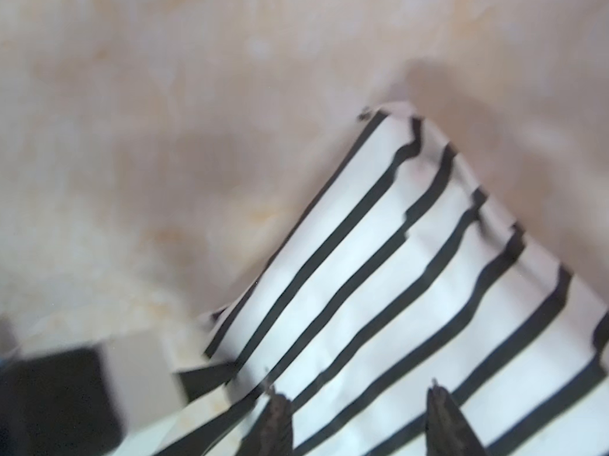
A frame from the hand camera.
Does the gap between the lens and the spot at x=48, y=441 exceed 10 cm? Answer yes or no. yes
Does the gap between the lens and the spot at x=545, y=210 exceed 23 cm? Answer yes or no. no
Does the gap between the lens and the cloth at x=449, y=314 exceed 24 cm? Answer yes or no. no
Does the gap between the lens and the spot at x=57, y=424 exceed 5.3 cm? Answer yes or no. yes
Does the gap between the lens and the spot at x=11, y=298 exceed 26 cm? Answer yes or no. yes
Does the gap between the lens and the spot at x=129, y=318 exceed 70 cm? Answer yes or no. no
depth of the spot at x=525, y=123 13.4 cm
